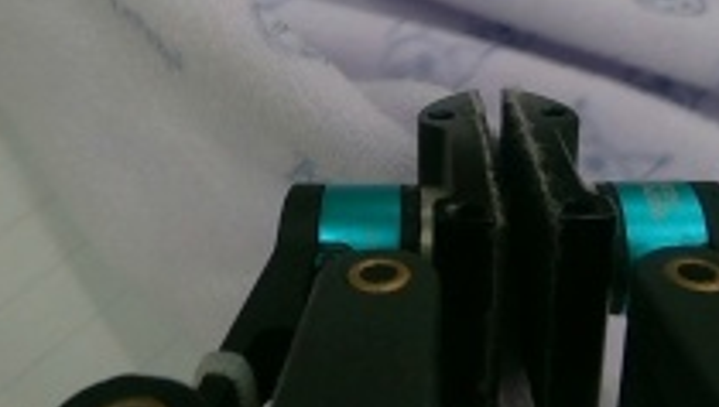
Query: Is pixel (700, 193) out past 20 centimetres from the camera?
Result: no
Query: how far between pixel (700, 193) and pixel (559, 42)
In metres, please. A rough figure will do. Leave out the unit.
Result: 0.12
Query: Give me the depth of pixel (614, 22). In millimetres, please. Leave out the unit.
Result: 186
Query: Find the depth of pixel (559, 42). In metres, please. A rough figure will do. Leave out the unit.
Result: 0.19
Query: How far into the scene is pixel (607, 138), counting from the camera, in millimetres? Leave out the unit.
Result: 181
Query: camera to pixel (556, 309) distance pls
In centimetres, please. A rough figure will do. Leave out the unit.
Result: 8
